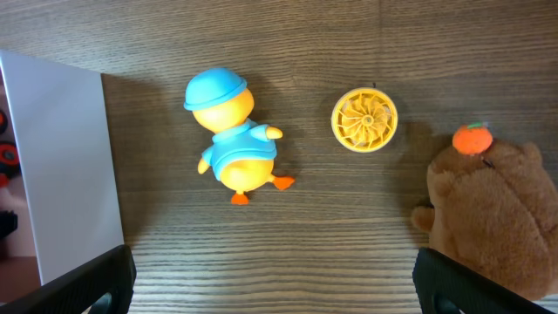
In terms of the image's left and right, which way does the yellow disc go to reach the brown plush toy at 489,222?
right
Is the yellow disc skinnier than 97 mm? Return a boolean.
True
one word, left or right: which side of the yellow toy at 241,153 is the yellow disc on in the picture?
right
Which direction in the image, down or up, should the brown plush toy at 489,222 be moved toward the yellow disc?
up
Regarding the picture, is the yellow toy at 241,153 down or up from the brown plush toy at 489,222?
up
